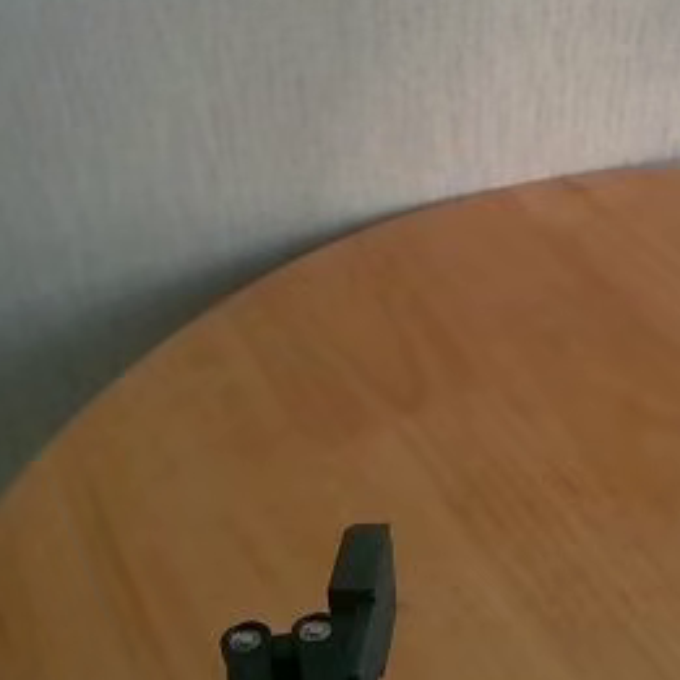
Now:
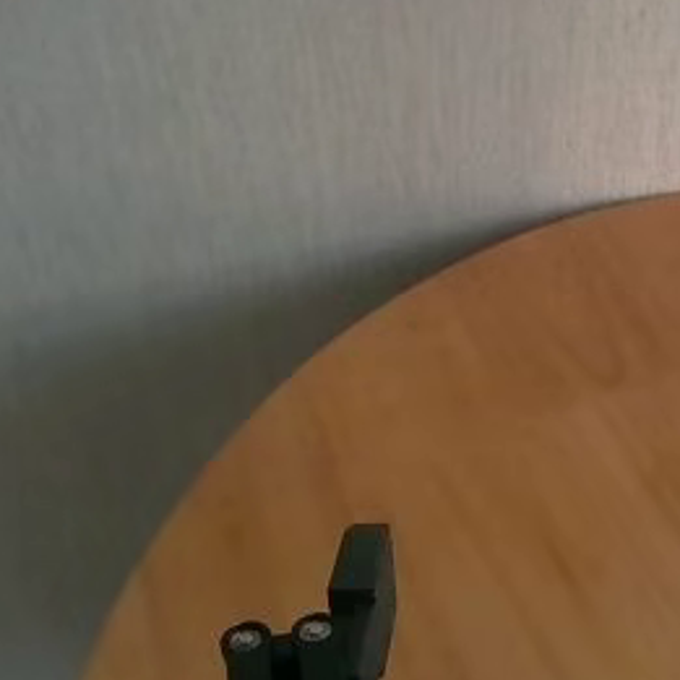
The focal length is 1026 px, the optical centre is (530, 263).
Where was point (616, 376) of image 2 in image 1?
[419, 397]
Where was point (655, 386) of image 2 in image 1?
[461, 404]
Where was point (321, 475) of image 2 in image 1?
[96, 542]
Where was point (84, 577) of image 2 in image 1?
out of view
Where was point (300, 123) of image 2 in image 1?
[52, 151]
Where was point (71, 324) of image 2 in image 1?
out of view
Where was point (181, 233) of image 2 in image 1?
out of view
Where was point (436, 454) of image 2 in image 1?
[226, 504]
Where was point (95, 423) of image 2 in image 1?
out of view
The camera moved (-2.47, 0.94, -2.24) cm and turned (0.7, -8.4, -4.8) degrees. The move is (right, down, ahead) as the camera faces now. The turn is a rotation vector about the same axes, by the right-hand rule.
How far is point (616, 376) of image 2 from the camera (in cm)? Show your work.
Same point in image 1: (419, 397)
Lens distortion: small
With the camera's turn undone = (419, 397) rotated by (-0.7, 8.4, 4.8) degrees = (558, 406)
Disparity in x = 558 - 616 = -58 px
Pixels from centre = 558 - 530 = 28 px
Depth = (focal length * move right - pixels from centre * move ahead) / disparity = (1026 * (-2.47) - 28 * (-2.24)) / (-58) = (-2534.22 - (-62.72)) / (-58) = -2471.5 / (-58) = 42.6 cm
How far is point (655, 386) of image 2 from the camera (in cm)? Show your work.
Same point in image 1: (461, 404)
Lens distortion: small
With the camera's turn undone = (461, 404) rotated by (-0.7, 8.4, 4.8) degrees = (599, 417)
Disparity in x = 599 - 655 = -56 px
Pixels from centre = 599 - 530 = 69 px
Depth = (focal length * move right - pixels from centre * move ahead) / disparity = (1026 * (-2.47) - 69 * (-2.24)) / (-56) = (-2534.22 - (-154.56)) / (-56) = -2379.66 / (-56) = 42.5 cm
